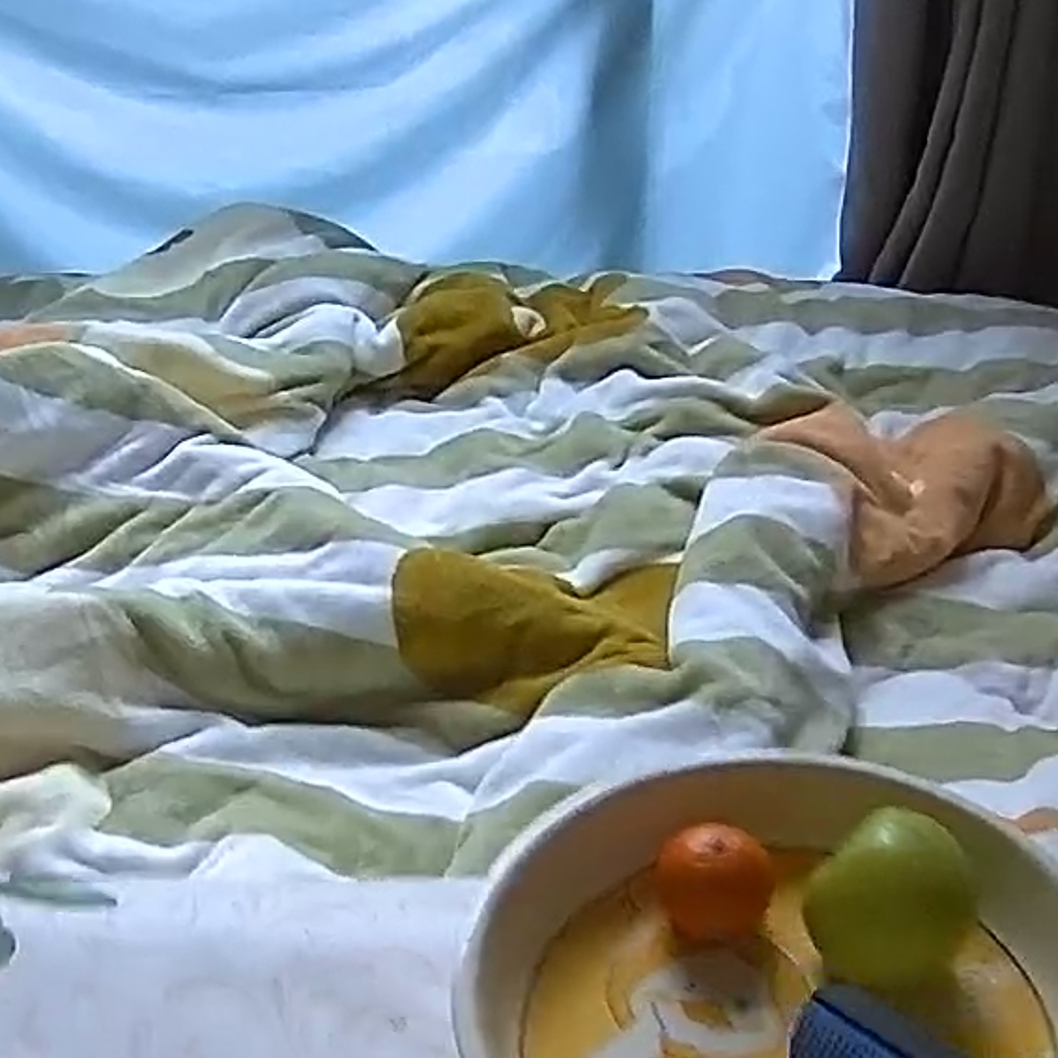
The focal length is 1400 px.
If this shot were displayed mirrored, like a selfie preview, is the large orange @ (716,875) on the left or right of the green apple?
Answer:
Right.
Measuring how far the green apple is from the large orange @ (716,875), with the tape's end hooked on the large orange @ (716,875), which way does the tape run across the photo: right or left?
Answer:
Right.
